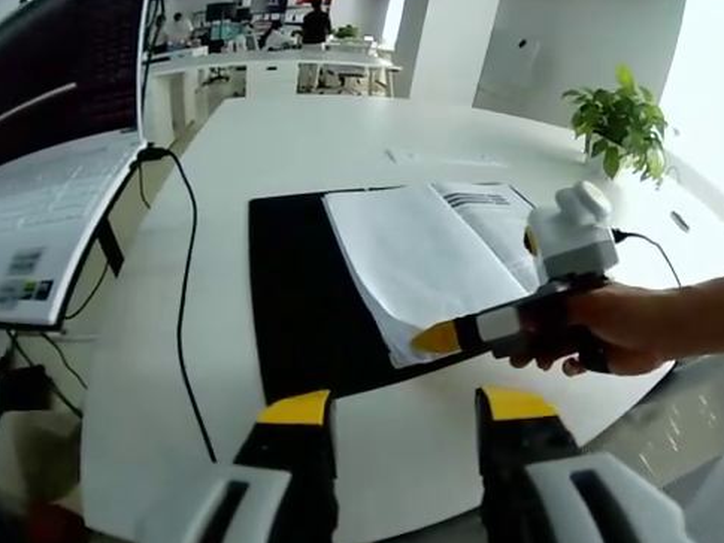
What is the distance between the camera and the black folder at <297, 302>?
12.5 inches

Guess how far the blank turned page at <424, 251> is from the lens.
15.3 inches

Estimate the distance between the camera and the spot at <614, 73>.
62.8 inches

Find the depth of the spot at <584, 291>.
7.3 inches

From this vantage point, how far off is the spot at <212, 55>?
89.7 inches

Verify: the spot at <445, 269> has smaller depth from the camera than the spot at <273, 428>. (yes/no)
No

